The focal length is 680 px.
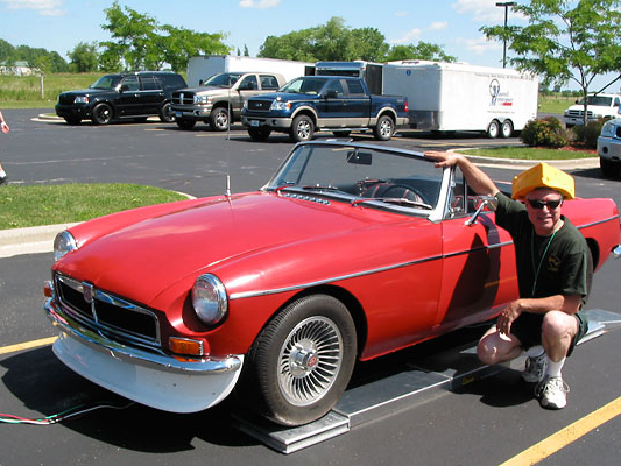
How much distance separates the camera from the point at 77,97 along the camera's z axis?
76.7ft

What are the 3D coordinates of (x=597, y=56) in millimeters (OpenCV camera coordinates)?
(8067, -4968, 19022)

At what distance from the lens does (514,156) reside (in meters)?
16.9

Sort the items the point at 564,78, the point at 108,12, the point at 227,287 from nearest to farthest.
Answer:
the point at 227,287 < the point at 564,78 < the point at 108,12

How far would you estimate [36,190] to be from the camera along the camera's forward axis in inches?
388

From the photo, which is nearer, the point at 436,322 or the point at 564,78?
the point at 436,322

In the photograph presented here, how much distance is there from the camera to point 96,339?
3530mm

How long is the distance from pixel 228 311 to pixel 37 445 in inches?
47.6

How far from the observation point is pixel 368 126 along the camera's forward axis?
2192 cm

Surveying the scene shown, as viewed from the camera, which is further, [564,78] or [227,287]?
[564,78]

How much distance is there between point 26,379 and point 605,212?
444 centimetres

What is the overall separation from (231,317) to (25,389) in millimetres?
1651

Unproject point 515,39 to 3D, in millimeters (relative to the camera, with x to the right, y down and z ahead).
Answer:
(5956, -5633, 19659)

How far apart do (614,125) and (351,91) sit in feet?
29.4

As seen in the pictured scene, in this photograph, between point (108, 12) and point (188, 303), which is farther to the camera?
point (108, 12)

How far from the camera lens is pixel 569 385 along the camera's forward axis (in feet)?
14.0

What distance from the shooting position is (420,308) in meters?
4.03

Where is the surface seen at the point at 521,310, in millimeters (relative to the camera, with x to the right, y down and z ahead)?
(1228, 451, 3940)

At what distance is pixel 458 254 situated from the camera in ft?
13.9

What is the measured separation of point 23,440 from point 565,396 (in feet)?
9.96

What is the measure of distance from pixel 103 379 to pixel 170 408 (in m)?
0.47

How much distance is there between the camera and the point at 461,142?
23.0 m

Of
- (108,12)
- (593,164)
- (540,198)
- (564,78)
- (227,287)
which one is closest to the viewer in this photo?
(227,287)
